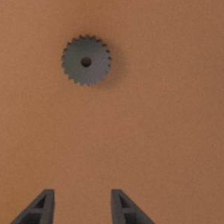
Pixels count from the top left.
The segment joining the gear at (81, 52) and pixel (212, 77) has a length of 12.5 cm.
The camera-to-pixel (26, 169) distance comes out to 33.7 cm.
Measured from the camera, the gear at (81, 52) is 28.3 cm away.
